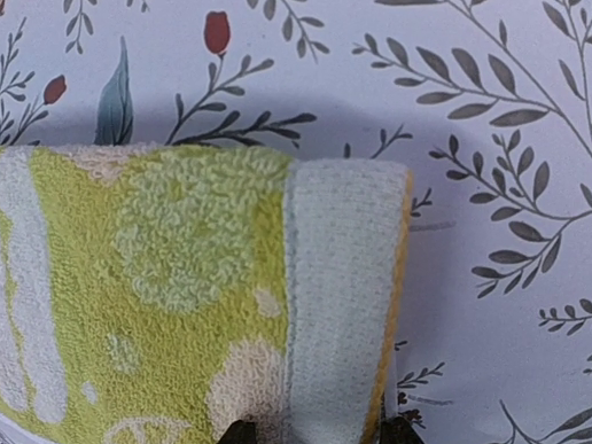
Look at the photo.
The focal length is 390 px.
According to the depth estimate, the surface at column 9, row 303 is eleven centimetres from the camera.
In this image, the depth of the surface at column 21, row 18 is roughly nine centimetres.
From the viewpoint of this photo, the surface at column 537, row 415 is eight centimetres away.
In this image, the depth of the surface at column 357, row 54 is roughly seven centimetres.
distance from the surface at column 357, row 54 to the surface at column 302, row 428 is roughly nine centimetres
